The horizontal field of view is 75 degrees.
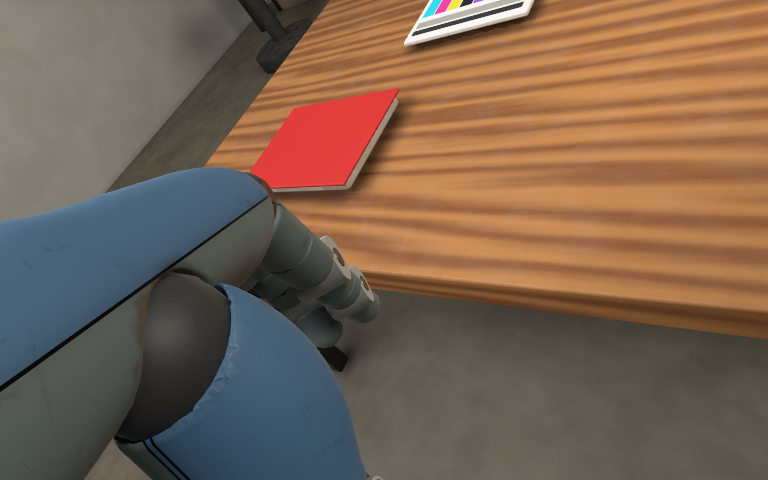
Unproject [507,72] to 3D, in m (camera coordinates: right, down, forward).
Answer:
(0.228, -0.310, 0.924)

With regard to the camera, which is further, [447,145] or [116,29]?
[116,29]

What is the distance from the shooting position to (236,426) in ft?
0.359

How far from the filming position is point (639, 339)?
1.248 m

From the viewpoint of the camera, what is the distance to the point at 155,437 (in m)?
0.105

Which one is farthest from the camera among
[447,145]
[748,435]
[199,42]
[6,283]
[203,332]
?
[199,42]

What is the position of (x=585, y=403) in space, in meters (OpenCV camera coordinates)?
(0.492, 0.399, 1.219)

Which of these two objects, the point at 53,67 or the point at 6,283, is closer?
the point at 6,283

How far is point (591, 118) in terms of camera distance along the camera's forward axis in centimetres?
74.2

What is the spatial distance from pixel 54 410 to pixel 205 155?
3633 millimetres

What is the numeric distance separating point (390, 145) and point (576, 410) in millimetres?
795

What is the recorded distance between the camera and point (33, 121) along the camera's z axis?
3647mm

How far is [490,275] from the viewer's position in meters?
0.657

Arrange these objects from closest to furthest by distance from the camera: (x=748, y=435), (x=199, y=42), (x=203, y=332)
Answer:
1. (x=203, y=332)
2. (x=748, y=435)
3. (x=199, y=42)

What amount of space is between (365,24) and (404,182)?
75.5cm

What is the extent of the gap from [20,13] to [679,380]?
4.503 m

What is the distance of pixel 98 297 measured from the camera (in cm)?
9.2

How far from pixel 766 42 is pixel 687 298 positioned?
40.8 cm

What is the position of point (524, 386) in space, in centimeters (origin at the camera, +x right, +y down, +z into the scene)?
(37.2, 38.8, 132.2)

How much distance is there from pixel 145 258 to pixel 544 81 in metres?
0.856

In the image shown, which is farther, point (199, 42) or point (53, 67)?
point (199, 42)

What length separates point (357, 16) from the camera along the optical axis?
1.494m

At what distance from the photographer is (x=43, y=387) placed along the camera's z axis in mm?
76
